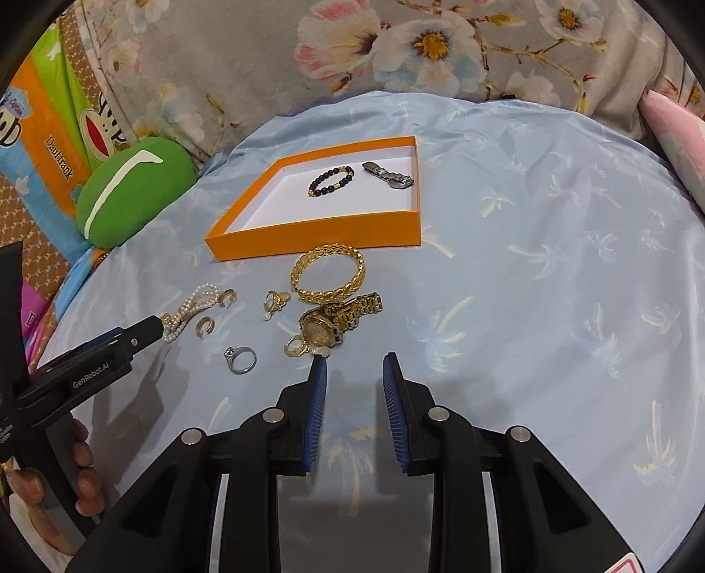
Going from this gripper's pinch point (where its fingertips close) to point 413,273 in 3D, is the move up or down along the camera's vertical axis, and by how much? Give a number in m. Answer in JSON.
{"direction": "up", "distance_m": 0.053}

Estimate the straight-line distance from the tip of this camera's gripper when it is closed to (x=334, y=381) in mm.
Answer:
23

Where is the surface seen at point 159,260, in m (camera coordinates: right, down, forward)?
(-0.278, -0.052, 0.316)

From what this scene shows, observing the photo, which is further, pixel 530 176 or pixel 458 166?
pixel 458 166

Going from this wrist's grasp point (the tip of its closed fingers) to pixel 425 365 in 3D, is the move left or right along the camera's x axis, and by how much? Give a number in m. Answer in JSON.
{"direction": "right", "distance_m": 0.037}

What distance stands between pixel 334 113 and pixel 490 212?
1.172 ft

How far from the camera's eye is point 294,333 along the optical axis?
6.91 inches

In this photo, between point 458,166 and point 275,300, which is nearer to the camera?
point 275,300

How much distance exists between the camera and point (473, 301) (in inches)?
6.26

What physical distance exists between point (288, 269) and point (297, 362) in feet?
0.301

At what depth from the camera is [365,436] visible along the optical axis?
12.0 centimetres

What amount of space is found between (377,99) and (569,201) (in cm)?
37.2

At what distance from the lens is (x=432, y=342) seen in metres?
0.148

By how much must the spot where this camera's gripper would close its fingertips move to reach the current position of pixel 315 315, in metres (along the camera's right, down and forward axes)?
(-0.023, -0.026, 0.026)

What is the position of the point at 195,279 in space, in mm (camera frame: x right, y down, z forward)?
(-167, -19, 253)

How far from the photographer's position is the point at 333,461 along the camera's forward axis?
11.4cm

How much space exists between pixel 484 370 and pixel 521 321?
41 millimetres

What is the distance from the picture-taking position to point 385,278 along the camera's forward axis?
19.1 centimetres

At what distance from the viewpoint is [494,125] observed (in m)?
0.326

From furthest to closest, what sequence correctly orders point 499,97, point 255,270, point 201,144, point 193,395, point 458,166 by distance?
point 201,144, point 499,97, point 458,166, point 255,270, point 193,395

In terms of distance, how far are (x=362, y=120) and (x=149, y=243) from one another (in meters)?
0.437

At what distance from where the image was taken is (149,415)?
150 mm

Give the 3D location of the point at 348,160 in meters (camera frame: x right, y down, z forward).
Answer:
(-0.009, -0.193, 0.354)

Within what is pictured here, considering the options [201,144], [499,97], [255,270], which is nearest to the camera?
[255,270]

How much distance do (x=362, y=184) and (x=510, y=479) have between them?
1.018 feet

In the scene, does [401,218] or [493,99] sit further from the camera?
[493,99]

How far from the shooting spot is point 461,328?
5.87 inches
